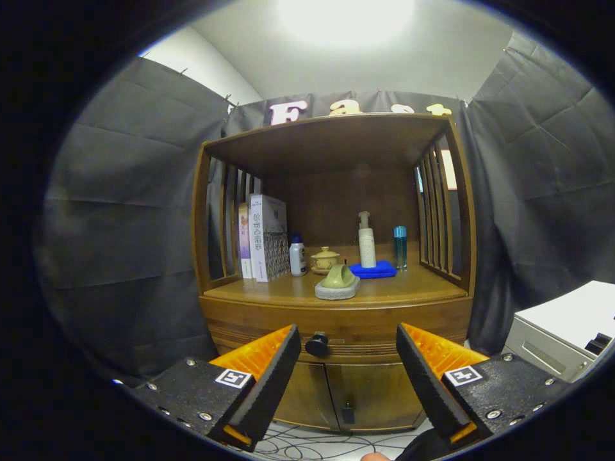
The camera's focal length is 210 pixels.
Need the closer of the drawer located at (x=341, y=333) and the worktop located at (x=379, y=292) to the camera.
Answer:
the drawer
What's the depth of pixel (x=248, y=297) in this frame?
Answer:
39.0 cm
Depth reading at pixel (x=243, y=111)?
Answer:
136.2 cm
